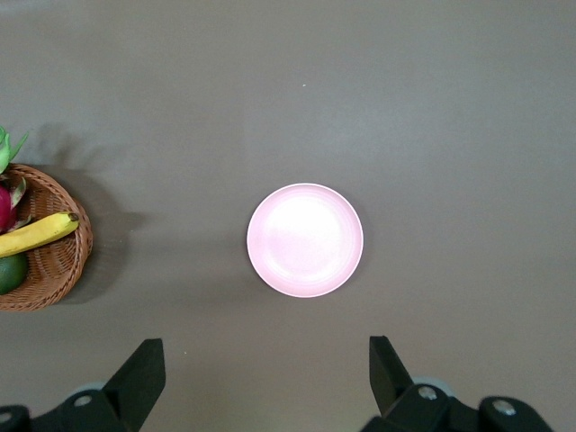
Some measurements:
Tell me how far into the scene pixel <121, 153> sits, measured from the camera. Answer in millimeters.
~606 mm
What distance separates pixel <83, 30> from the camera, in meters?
~0.585 m
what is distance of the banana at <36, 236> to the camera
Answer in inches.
~21.1 in
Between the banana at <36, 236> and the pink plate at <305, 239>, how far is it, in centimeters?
~42.7 cm
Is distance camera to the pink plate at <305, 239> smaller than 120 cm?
Yes
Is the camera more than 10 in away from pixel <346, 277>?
Yes
